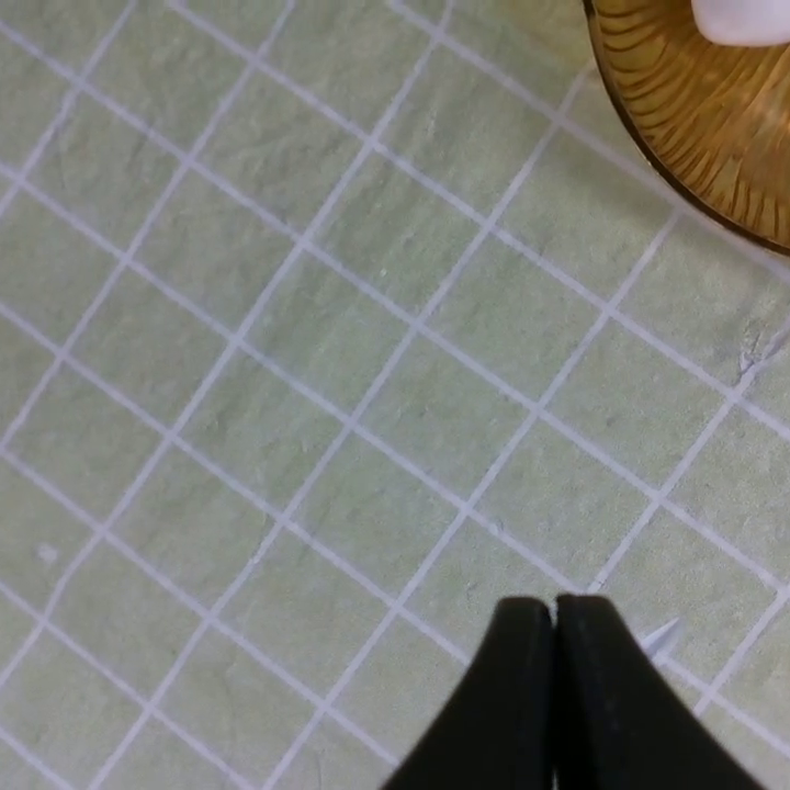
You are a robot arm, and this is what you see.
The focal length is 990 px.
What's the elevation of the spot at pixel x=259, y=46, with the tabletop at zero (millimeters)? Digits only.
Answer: 0
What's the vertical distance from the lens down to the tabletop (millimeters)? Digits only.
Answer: 318
